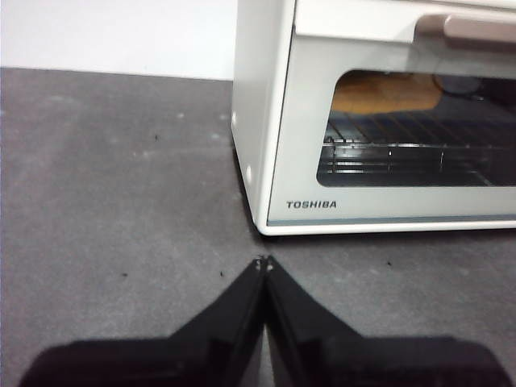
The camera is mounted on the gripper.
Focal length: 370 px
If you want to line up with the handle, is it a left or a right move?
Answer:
That's right.
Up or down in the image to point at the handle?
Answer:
Needs to go up.
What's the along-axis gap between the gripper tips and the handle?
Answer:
11.0 cm along the approach axis.
